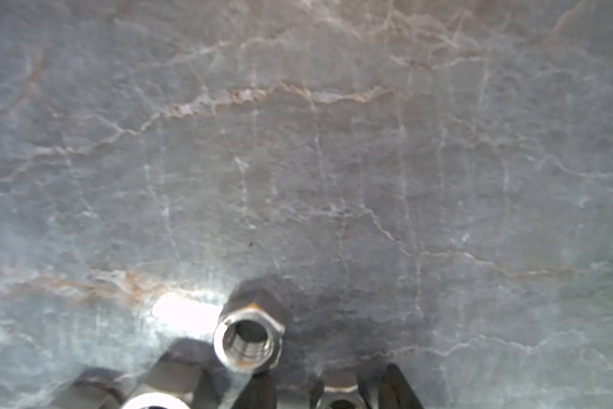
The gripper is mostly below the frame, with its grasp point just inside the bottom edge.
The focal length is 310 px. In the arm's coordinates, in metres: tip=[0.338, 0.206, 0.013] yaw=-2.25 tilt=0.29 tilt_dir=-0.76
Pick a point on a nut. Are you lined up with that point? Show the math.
Nut: at (250, 330)
Going straight down, the gripper lands at: (326, 385)
Offset right in the image ≈ -0.022 m
Offset up in the image ≈ 0.018 m
Image right, in the arm's axes = (cos(yaw), sin(yaw)) = (cos(-2.25), sin(-2.25)) = (-0.628, -0.778)
Image up, in the arm's axes = (-sin(yaw), cos(yaw)) = (0.778, -0.628)
Move = offset right * image right + offset up * image up = -0.022 * (-0.628, -0.778) + 0.018 * (0.778, -0.628) = (0.028, 0.006) m
New position = tip + move = (0.338, 0.206) + (0.028, 0.006) = (0.366, 0.212) m
Distance to move = sqrt(0.028^2 + 0.006^2) = 0.029 m
Lined up (within 0.02 m)? 0.029 >= 0.02, so no
